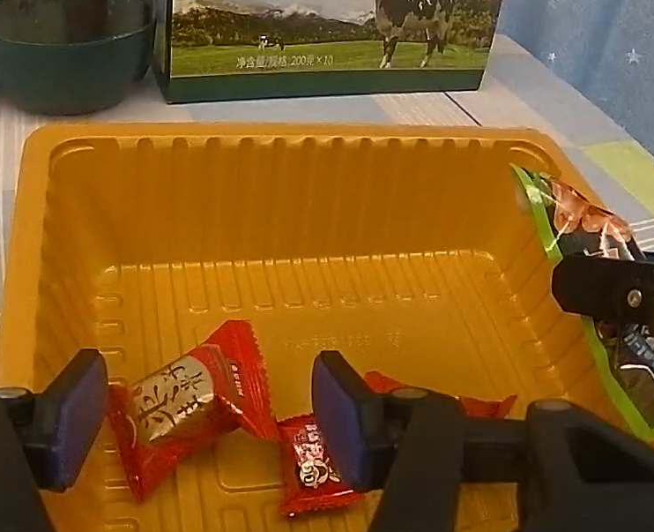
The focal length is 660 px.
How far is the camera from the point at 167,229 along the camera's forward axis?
30.4 centimetres

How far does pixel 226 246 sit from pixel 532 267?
0.531 ft

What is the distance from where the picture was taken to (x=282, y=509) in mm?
229

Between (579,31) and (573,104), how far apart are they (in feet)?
0.727

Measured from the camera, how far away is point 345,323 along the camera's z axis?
1.027 ft

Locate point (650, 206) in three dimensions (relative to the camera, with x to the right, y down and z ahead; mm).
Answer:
(246, -39, 455)

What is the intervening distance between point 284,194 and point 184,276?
0.062 meters

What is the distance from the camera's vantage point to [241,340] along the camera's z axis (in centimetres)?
24.7

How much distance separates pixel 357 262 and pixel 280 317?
5.8 centimetres

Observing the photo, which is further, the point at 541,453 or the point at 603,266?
the point at 603,266

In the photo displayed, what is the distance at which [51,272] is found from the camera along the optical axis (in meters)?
0.227

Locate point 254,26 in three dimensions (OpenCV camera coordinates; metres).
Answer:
(-0.047, -0.165, 0.431)

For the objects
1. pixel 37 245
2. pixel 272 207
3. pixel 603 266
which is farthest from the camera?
pixel 272 207

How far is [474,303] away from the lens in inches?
13.38

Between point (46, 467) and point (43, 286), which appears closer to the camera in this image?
point (46, 467)

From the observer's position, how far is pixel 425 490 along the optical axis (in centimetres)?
7.7

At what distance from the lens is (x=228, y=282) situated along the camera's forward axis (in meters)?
0.315

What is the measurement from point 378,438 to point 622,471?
3.9 cm

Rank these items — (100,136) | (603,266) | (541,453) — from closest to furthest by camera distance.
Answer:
1. (541,453)
2. (603,266)
3. (100,136)

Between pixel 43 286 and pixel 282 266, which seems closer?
pixel 43 286

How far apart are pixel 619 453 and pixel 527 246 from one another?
0.271 meters

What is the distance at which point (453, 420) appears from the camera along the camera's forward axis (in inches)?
3.86

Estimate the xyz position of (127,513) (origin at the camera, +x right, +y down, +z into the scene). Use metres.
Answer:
(-0.069, 0.091, 0.220)
